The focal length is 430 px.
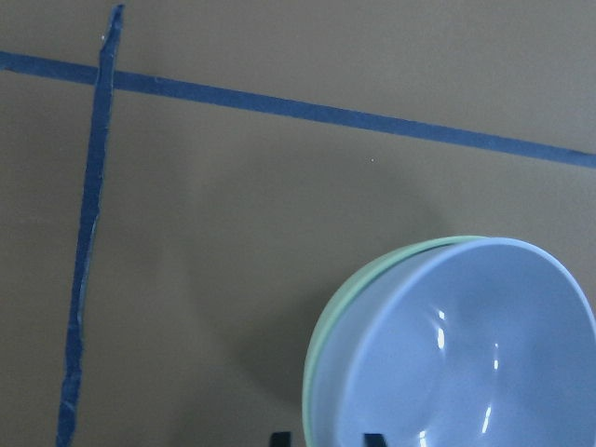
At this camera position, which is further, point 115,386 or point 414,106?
point 414,106

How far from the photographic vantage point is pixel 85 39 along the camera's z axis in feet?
0.740

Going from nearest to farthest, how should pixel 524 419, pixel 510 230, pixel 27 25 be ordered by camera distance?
pixel 27 25 < pixel 524 419 < pixel 510 230

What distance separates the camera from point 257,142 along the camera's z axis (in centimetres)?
24.5

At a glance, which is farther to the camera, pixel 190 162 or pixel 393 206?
pixel 393 206

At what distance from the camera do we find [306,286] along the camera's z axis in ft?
0.836

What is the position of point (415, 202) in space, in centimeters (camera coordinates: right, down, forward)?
(7.2, -1.4, 26.5)

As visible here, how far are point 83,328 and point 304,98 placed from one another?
0.579 feet

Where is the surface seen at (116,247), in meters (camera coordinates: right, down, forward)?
(-0.098, 0.012, 0.234)

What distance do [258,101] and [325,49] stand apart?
50mm

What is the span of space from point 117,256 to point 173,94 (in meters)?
0.093

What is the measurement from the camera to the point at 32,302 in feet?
0.746

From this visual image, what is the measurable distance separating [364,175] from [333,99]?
4.8cm

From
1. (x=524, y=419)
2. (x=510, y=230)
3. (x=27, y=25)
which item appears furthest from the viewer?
(x=510, y=230)

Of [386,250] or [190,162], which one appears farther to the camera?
[386,250]

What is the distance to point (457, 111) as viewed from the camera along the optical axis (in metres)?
0.268

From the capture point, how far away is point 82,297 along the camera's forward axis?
0.760 ft

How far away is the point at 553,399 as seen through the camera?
23.7 centimetres

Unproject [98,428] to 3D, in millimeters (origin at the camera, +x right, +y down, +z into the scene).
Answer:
(-109, 112, 236)

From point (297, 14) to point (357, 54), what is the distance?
0.134ft

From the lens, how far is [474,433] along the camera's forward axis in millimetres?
252

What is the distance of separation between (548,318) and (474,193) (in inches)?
3.30

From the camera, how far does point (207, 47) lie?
0.237m
